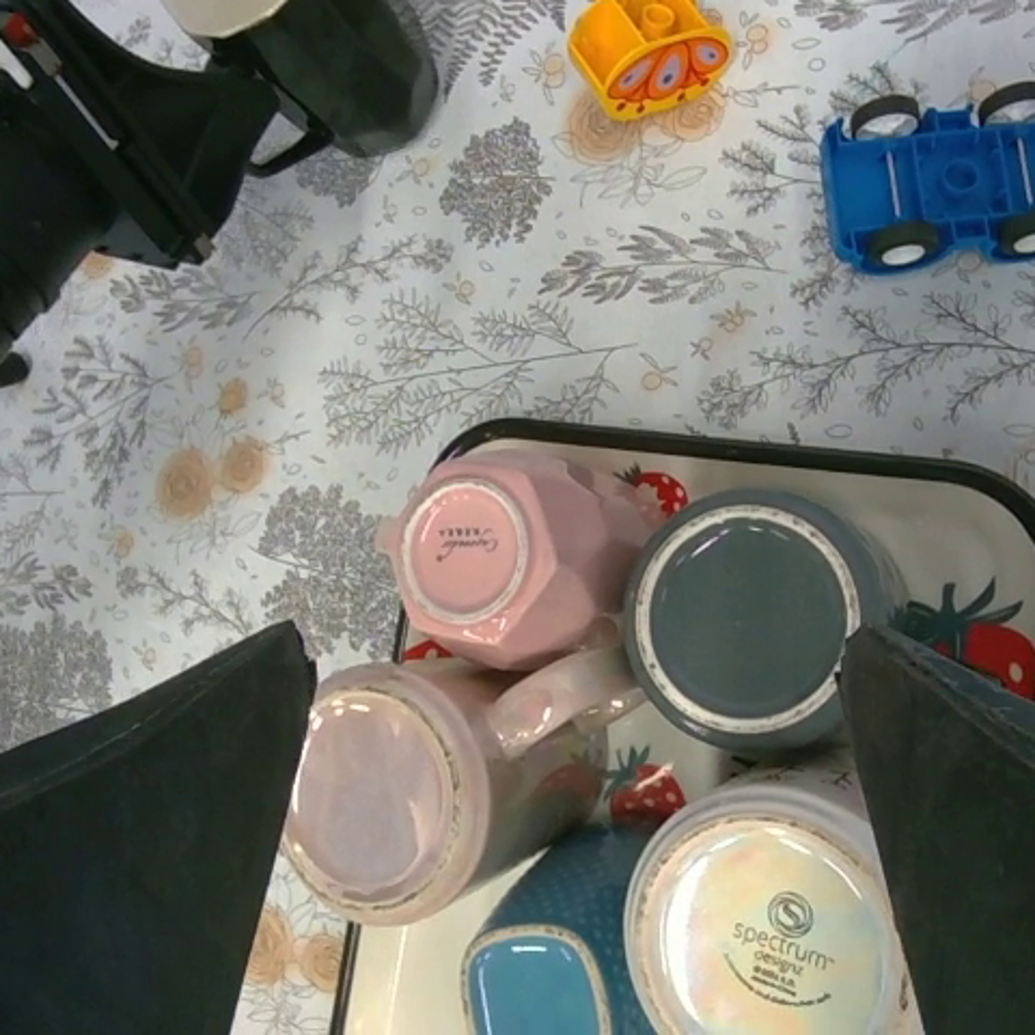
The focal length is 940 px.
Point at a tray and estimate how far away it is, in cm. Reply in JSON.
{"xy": [967, 529], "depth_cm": 34.6}
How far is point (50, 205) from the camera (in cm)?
30.6
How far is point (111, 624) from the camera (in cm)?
51.2
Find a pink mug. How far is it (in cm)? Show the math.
Position in the image: (451, 770)
Endpoints: (454, 661), (470, 889)
Span in the image = sqrt((470 - 454)**2 + (889 - 661)**2) = 229 px
Physical span ~ 7.3 cm
Depth = focal length * physical span / span in the image = 940 * 7.3 / 229 = 30.0 cm
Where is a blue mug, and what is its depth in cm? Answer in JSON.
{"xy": [546, 982], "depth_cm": 28.5}
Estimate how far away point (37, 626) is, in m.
0.533
